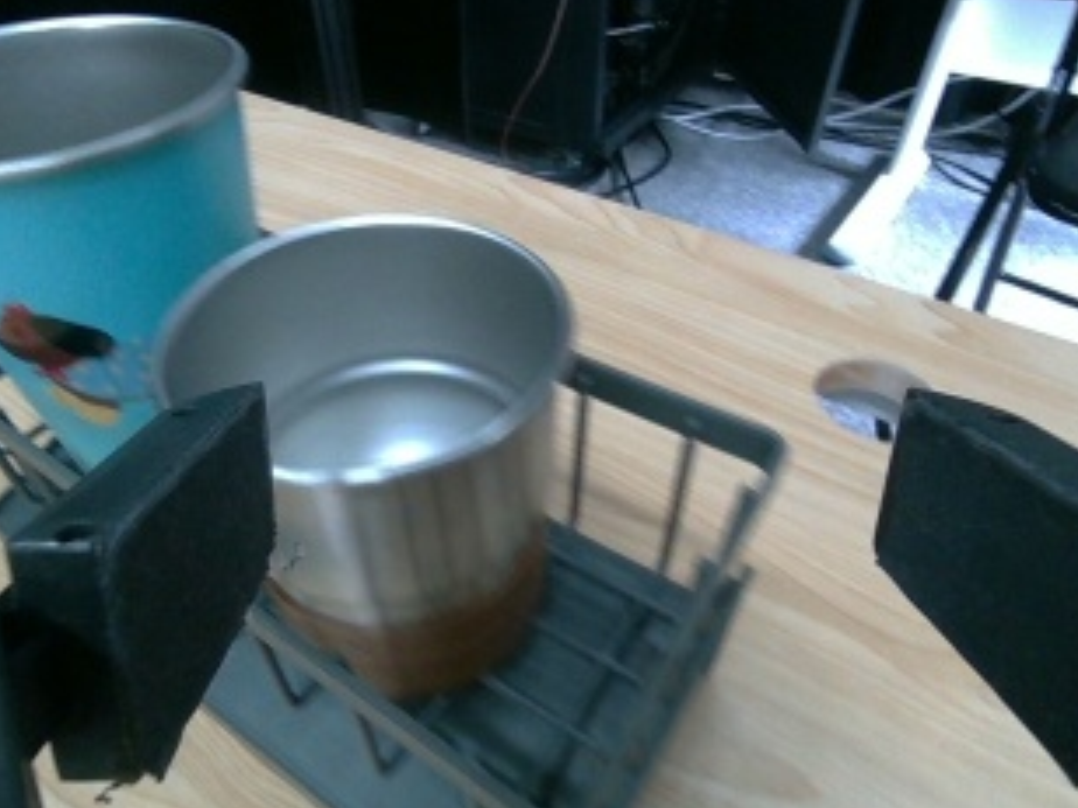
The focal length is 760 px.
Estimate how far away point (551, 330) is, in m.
0.154
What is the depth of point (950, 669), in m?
0.225
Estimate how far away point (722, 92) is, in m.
2.005
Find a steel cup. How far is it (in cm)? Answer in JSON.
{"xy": [393, 435], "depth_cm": 18.4}
